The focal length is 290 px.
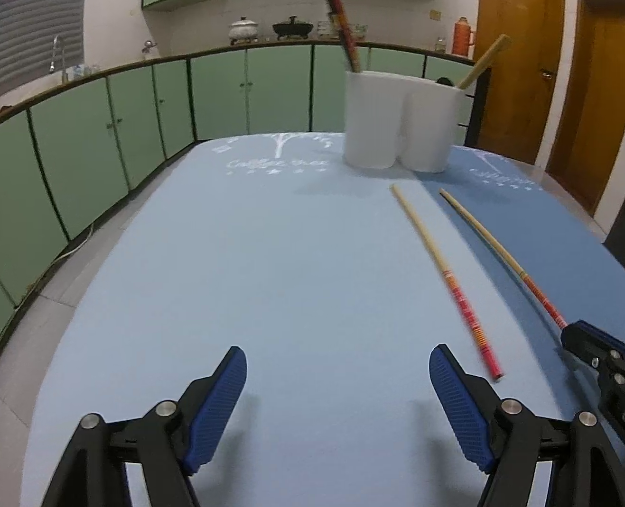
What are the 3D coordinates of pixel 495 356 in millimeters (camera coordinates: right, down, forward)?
(108, 61, 140)

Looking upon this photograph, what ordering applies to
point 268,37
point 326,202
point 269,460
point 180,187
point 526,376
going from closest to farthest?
point 269,460 → point 526,376 → point 326,202 → point 180,187 → point 268,37

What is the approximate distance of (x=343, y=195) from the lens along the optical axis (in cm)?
29.0

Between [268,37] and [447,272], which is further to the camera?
[268,37]

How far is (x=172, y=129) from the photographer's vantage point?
5.678 ft

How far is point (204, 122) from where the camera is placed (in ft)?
6.509

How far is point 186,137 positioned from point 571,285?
2.322 meters

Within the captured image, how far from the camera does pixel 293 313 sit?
173 millimetres

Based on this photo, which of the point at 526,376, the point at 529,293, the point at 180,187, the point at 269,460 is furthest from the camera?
the point at 180,187

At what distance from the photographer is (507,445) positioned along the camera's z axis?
0.048 meters

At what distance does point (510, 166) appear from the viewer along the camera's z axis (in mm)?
415

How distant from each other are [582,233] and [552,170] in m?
2.721

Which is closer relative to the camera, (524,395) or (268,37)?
(524,395)

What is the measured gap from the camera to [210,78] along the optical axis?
69.06 inches

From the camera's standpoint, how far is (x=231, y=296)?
0.185 metres

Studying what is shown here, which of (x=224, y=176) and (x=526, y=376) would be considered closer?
(x=526, y=376)

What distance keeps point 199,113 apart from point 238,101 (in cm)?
34.5

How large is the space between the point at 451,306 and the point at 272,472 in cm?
14.7

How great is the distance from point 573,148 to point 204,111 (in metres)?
3.226

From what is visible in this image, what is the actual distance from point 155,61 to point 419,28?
194.5 cm

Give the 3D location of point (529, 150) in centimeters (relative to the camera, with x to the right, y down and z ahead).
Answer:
(205.2, -104.1, 210.3)

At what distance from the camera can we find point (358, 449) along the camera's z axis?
108mm

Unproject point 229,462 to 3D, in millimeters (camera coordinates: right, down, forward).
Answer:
(-40, 93, 102)
